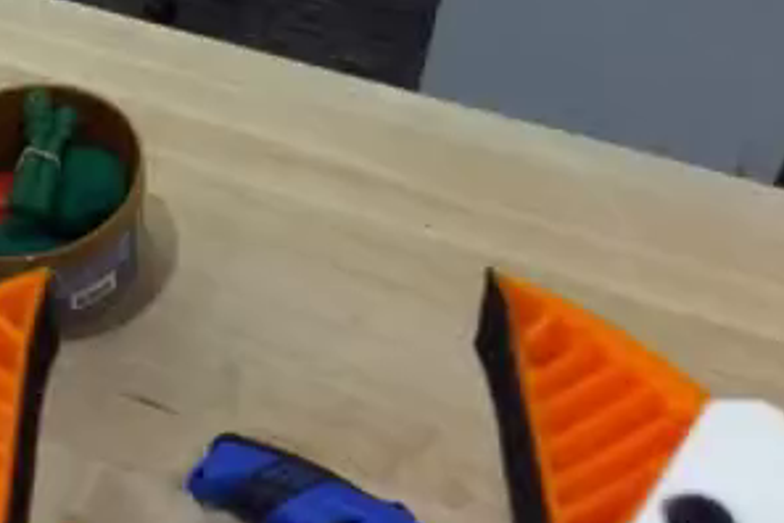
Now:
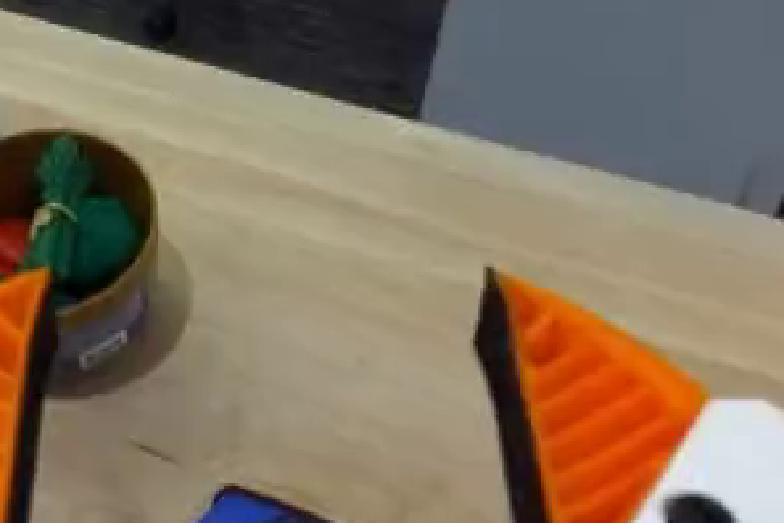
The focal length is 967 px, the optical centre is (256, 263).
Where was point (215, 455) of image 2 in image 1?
[211, 406]
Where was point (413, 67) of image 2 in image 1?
[410, 49]
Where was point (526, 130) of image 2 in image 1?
[522, 112]
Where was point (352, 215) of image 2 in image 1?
[346, 180]
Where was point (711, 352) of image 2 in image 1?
[694, 310]
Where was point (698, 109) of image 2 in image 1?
[692, 91]
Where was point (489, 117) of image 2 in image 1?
[486, 99]
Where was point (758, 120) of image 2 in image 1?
[752, 101]
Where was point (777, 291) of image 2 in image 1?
[760, 252]
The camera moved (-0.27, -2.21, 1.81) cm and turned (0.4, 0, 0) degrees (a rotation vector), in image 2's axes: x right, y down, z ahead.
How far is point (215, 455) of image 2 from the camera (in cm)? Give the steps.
Same point in image 1: (211, 406)
Lens distortion: small
With the camera's turn undone = (211, 406) rotated by (-0.4, 0, 0) degrees = (211, 413)
Shift in y = 413 - 455 = -42 px
Pixels from centre = 413 - 263 = 150 px
Depth = (focal length * move down - pixels from centre * move ahead) / shift = (967 * (-2.21) - 150 * 1.81) / (-42) = (-2137.07 - 271.5) / (-42) = -2408.57 / (-42) = 57.3 cm
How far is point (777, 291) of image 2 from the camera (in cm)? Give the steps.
Same point in image 1: (760, 252)
Lens distortion: small
With the camera's turn undone = (760, 252) rotated by (-0.4, 0, 0) degrees = (760, 259)
Shift in y = 259 - 291 = -32 px
Pixels from centre = 259 - 263 = -4 px
Depth = (focal length * move down - pixels from centre * move ahead) / shift = (967 * (-2.21) - (-4) * 1.81) / (-32) = (-2137.07 - (-7.24)) / (-32) = -2129.83 / (-32) = 66.6 cm
